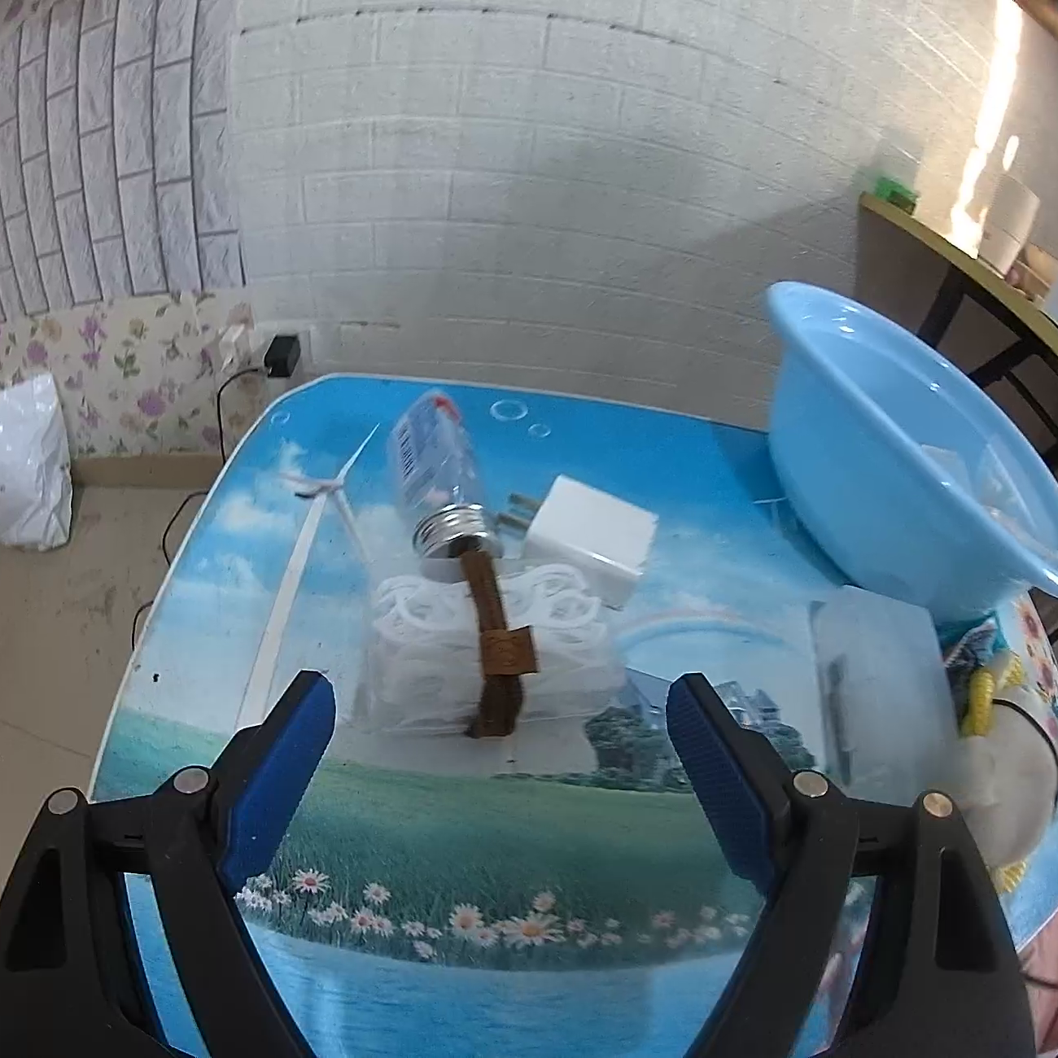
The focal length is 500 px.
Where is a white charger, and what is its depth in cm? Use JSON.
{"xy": [583, 526], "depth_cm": 18.5}
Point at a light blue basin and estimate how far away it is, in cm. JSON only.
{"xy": [872, 413], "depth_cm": 14.2}
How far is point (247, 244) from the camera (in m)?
0.550
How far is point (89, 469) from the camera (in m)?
0.842
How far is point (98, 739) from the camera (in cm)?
58.4
